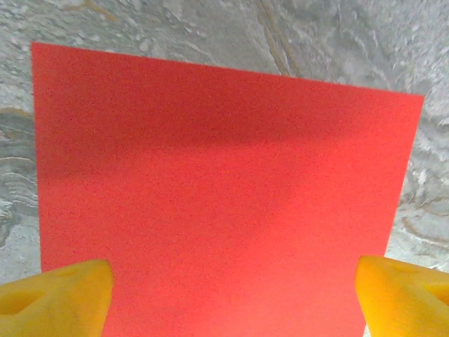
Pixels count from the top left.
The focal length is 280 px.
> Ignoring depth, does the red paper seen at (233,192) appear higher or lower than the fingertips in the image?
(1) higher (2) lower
(1) higher
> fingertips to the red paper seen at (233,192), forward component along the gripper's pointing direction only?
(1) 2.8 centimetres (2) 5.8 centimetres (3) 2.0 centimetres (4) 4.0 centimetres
(2) 5.8 centimetres
